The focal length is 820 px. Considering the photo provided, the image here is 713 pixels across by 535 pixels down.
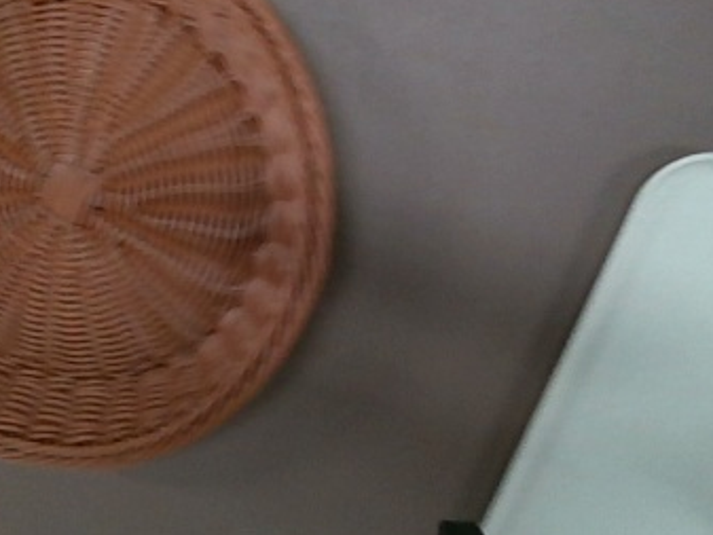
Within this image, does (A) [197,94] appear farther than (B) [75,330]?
No

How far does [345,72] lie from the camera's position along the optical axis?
42.6 centimetres

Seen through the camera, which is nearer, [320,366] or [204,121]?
[204,121]

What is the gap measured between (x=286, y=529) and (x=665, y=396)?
222 mm

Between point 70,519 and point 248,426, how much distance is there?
13.5cm

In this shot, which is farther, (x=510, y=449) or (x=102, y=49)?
(x=510, y=449)

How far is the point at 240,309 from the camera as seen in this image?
0.437 meters

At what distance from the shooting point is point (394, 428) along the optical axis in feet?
1.521

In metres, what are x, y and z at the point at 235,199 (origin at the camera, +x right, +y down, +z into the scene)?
(-0.065, -0.036, 0.434)

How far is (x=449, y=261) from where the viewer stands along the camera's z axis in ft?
1.450

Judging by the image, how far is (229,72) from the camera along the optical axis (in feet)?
1.377

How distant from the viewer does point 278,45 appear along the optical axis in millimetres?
375

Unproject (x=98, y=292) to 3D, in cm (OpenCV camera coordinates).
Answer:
(-14.5, 1.4, 44.8)

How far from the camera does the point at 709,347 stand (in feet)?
1.436

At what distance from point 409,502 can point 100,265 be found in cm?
22.0

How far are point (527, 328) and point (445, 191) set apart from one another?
8.5 centimetres

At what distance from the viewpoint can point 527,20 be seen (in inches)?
16.34

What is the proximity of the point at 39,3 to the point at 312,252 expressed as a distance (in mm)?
201

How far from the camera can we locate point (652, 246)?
16.89 inches

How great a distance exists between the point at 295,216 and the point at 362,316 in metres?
0.077

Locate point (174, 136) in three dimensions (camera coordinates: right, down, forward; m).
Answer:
(-0.098, -0.070, 0.431)
